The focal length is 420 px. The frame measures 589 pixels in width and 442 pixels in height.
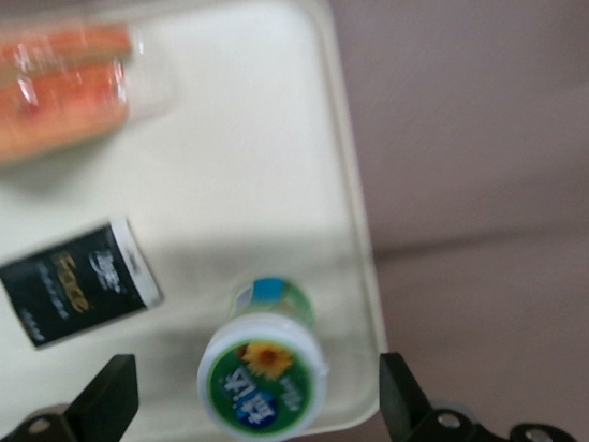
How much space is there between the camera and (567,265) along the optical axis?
0.254 metres

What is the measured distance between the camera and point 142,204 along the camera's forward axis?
246mm

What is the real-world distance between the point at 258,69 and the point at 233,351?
0.153 metres

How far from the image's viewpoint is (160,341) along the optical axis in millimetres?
259

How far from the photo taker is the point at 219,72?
0.769 ft

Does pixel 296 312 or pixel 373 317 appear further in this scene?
pixel 373 317

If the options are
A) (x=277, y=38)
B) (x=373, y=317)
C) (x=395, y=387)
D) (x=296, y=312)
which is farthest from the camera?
(x=373, y=317)

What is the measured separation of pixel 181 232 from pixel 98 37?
4.45 inches

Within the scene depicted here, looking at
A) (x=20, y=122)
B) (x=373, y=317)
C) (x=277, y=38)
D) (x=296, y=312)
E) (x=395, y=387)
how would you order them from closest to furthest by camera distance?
(x=395, y=387) < (x=20, y=122) < (x=296, y=312) < (x=277, y=38) < (x=373, y=317)

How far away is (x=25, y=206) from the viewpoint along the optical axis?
247 mm

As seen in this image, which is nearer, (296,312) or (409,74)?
(296,312)

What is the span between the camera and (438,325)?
260 millimetres

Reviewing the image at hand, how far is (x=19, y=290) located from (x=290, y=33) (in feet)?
0.681

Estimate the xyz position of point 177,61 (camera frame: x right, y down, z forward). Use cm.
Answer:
(-6.7, -9.1, 23.4)

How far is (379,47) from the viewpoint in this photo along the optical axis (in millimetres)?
235

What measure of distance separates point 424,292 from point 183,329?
0.151 m

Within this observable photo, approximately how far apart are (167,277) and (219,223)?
0.154 feet

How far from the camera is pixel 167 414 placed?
0.876 ft

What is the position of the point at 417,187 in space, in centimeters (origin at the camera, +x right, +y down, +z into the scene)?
(7.3, -2.0, 24.7)

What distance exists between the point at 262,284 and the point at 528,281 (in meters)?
0.163

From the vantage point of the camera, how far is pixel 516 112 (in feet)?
0.788

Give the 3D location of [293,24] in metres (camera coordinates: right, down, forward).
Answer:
(-0.001, -0.110, 0.229)

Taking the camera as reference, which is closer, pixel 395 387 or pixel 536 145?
pixel 395 387
